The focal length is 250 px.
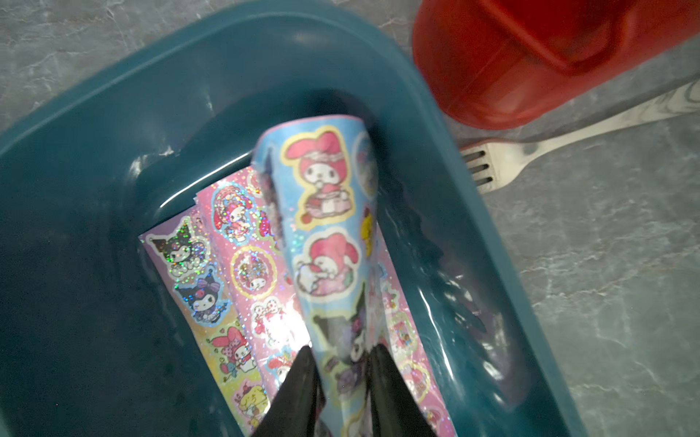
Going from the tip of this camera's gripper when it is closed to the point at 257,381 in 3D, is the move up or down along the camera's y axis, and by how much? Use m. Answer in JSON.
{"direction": "down", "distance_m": 0.036}

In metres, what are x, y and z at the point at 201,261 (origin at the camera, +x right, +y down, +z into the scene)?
(-0.079, 0.023, 0.137)

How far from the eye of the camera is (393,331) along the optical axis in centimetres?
13.3

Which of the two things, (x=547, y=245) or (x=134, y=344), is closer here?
(x=134, y=344)

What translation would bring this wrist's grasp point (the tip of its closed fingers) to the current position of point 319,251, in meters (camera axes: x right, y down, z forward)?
(-0.008, -0.040, -0.015)

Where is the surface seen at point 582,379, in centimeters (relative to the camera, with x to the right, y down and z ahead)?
(13.6, 8.6, 13.9)

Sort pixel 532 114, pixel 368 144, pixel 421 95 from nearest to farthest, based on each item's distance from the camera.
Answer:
pixel 421 95 < pixel 368 144 < pixel 532 114

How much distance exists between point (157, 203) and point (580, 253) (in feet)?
0.770

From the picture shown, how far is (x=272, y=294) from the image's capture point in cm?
13.0

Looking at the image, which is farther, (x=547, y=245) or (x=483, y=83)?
(x=547, y=245)

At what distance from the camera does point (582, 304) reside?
138mm

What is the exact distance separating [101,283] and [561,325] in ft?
0.757

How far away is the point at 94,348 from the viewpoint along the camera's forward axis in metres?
0.093

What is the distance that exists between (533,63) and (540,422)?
116 mm

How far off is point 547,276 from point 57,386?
8.65 inches

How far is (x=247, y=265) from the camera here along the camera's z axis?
0.131 m

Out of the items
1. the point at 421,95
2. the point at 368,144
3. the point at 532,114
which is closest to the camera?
the point at 421,95

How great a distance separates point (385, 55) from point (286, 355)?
13.5 cm

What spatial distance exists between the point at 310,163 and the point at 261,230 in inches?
2.45

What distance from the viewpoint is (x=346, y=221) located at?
0.083 metres

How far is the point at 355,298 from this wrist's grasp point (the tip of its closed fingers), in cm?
2.9

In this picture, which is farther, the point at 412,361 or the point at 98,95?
the point at 412,361

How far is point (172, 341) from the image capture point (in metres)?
0.130

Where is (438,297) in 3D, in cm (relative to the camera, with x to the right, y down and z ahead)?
(5.1, 4.0, 13.1)

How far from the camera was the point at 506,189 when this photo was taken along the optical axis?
0.139 metres

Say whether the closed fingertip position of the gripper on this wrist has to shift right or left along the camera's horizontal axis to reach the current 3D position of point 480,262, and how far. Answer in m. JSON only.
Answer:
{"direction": "right", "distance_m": 0.046}

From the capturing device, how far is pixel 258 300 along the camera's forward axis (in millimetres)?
130
